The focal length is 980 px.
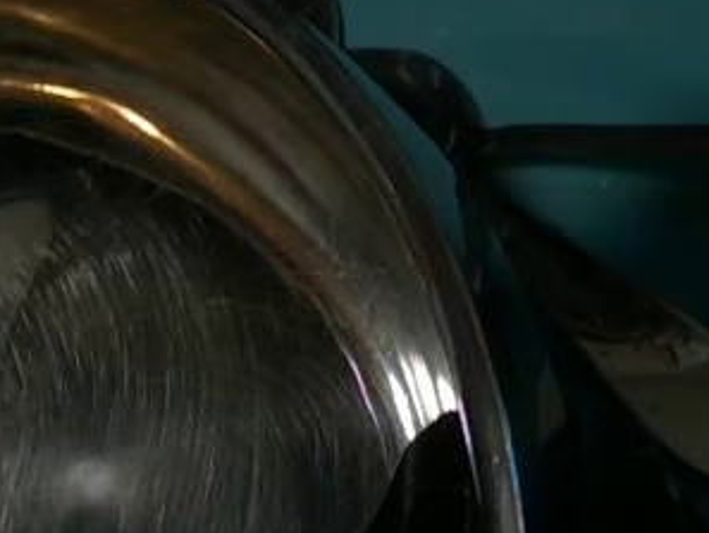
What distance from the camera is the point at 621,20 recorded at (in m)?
0.125

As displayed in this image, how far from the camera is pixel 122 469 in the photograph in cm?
12.4

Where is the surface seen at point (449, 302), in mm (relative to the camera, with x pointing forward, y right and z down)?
(76, 8, 3)

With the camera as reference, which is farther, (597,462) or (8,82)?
(8,82)

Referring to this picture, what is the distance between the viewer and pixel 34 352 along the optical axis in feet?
0.436

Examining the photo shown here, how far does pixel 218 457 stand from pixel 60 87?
51 mm

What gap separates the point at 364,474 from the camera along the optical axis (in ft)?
0.358

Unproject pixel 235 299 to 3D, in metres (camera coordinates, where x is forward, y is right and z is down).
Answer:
(0.121, -0.014, 0.004)

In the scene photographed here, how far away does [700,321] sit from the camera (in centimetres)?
12.0

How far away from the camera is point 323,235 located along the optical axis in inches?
4.40

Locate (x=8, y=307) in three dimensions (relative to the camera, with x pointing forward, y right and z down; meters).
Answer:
(0.136, -0.047, 0.005)

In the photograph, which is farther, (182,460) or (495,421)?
(182,460)

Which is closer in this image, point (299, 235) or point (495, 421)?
point (495, 421)

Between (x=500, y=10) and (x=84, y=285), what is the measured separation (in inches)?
2.62

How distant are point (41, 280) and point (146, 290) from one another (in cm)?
1.7

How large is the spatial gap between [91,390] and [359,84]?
2.36 inches

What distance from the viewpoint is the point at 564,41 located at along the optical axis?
12.8 centimetres

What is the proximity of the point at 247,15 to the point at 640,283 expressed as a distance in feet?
0.197

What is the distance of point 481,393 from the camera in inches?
2.96

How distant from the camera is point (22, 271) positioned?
0.136m

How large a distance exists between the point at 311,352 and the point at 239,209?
0.064 ft
